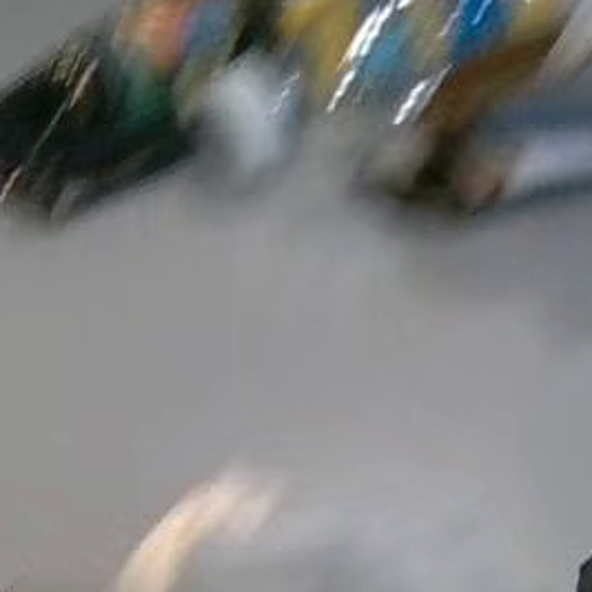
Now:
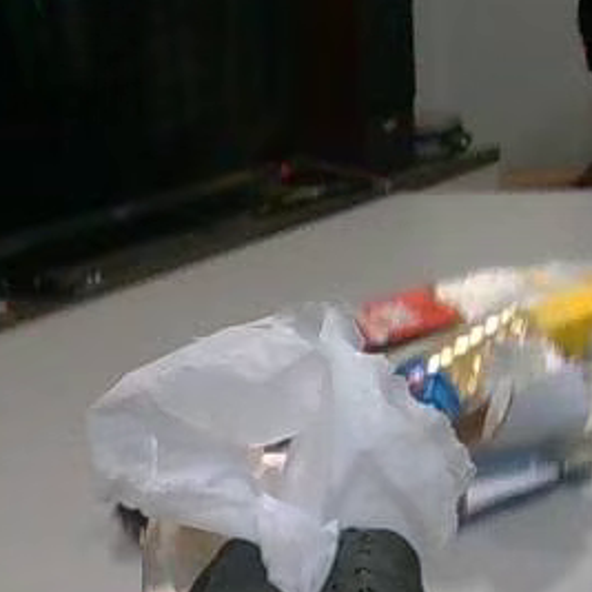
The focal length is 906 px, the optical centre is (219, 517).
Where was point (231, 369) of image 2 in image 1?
moved
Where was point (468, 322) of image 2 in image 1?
out of view
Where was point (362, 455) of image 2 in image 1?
moved
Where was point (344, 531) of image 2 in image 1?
moved
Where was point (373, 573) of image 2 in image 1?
on the gripper
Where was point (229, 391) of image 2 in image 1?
moved
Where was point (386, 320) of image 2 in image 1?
out of view
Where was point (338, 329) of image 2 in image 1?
out of view
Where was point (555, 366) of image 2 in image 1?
out of view
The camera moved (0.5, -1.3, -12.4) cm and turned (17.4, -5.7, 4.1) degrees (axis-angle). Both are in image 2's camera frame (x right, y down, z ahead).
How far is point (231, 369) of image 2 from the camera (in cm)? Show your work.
Same point in image 1: it moved, so can't triangulate
Estimated depth ≈ 10.1 cm
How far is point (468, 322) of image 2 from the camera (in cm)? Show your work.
Same point in image 1: out of view, so can't triangulate
Estimated depth ≈ 46.0 cm
